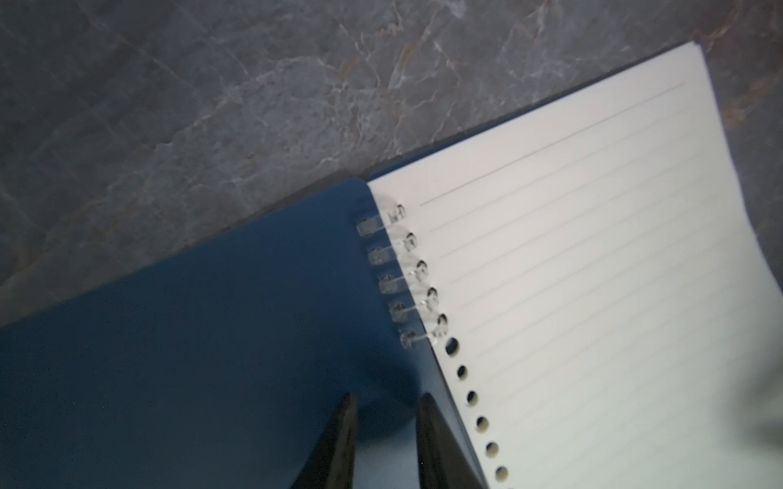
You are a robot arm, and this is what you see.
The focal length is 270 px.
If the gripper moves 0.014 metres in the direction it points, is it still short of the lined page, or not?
yes
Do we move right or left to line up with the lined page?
right
